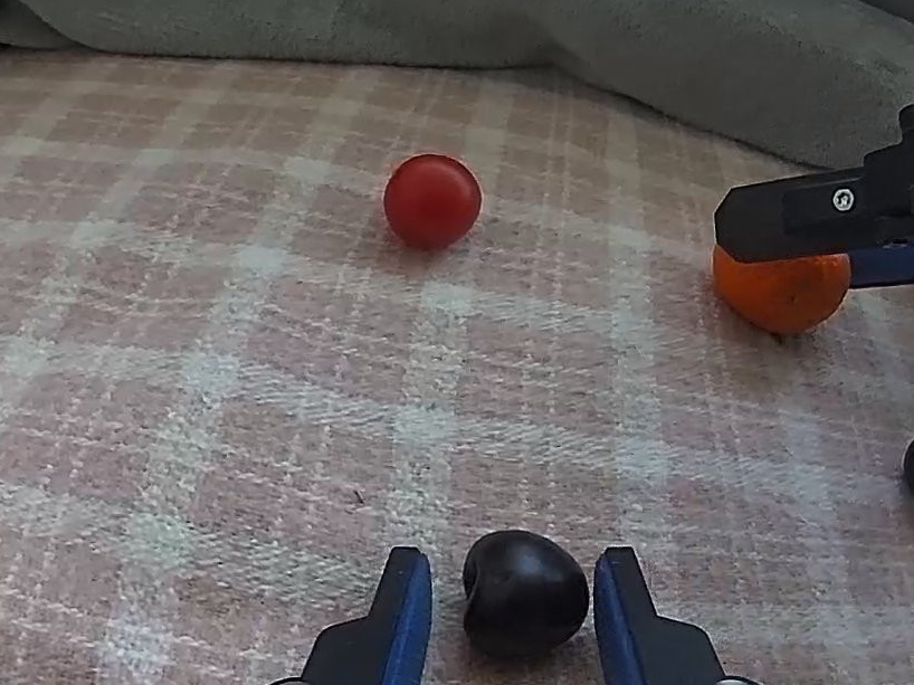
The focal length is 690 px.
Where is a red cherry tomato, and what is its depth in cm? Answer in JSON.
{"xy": [429, 194], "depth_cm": 16.9}
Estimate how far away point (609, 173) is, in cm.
22.3
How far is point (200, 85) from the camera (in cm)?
20.2
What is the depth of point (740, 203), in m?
0.156
